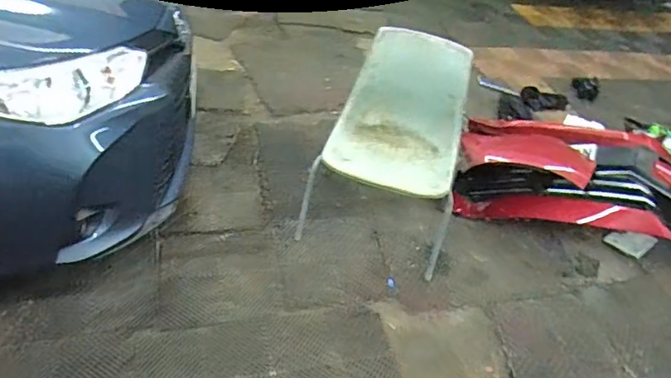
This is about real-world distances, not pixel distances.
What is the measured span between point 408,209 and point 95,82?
4.414ft

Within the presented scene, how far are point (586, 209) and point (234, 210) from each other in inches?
60.41

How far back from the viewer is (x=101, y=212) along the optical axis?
1.530m

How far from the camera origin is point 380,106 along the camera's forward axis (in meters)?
2.026

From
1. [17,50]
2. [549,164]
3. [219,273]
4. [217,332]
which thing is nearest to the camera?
[17,50]

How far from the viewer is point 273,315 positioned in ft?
5.840

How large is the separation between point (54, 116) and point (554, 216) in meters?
2.002

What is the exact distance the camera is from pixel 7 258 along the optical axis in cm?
156.3

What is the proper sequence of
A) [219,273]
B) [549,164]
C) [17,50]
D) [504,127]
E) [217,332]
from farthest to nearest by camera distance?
[504,127]
[549,164]
[219,273]
[217,332]
[17,50]

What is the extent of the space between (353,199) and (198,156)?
730mm

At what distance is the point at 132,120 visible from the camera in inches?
60.28

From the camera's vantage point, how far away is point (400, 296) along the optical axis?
76.17 inches

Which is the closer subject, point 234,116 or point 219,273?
point 219,273

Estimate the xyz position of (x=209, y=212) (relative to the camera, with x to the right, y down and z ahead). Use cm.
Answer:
(-51.5, 9.7, 211.8)

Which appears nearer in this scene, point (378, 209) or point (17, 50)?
point (17, 50)

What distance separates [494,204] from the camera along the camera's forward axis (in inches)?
91.21

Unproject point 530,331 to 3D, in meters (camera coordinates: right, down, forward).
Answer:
(0.704, 0.513, 1.864)

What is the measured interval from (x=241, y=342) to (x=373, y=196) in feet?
2.983

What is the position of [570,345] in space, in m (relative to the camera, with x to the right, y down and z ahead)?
(0.835, 0.555, 1.835)

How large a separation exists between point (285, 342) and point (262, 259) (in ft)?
1.195

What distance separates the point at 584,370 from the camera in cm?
179.2

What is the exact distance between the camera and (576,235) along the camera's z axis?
7.642ft

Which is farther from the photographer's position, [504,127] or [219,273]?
[504,127]
